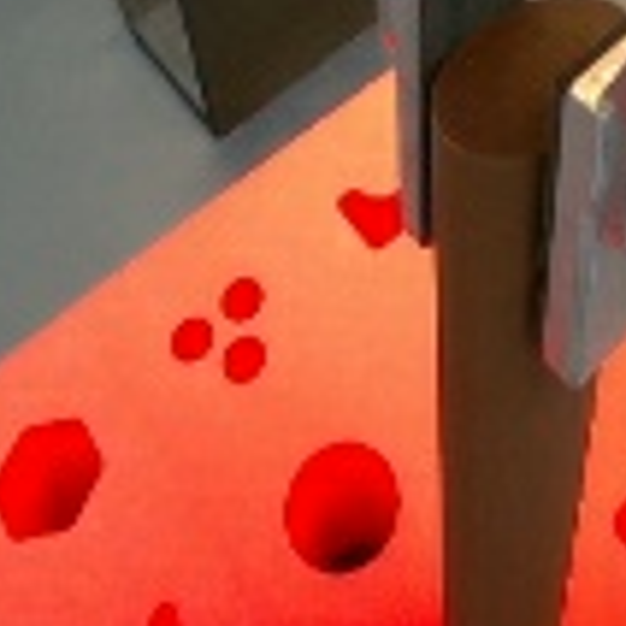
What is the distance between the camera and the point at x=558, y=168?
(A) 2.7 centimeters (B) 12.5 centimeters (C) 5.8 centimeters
(B)

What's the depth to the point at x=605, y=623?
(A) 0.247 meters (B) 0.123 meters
(A)

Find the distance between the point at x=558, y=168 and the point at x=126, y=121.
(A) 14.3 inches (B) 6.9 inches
(A)

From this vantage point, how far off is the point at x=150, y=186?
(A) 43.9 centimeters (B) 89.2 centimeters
(A)

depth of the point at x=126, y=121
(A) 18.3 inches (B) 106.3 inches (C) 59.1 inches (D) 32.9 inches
(A)

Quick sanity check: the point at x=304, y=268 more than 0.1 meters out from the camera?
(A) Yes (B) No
(A)

